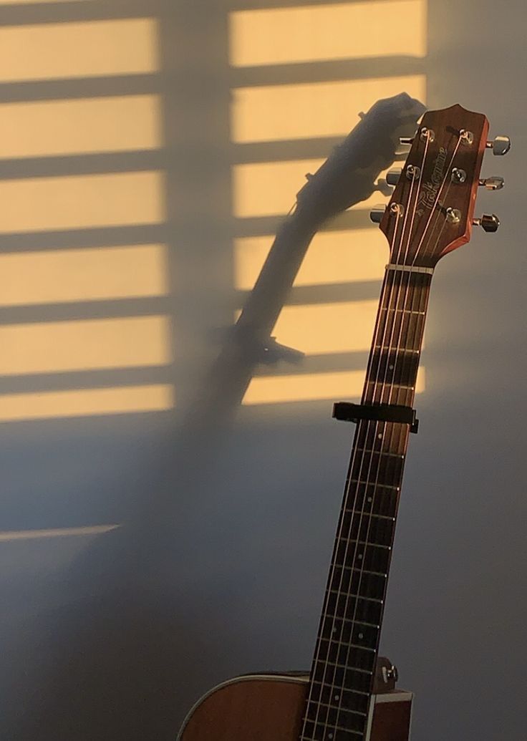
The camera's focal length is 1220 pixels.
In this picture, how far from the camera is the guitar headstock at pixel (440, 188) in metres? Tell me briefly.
About 1.072 meters from the camera.
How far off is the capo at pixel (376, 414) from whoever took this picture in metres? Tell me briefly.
I'd estimate 1.069 meters.
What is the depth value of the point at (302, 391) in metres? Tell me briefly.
About 1.226 meters from the camera.
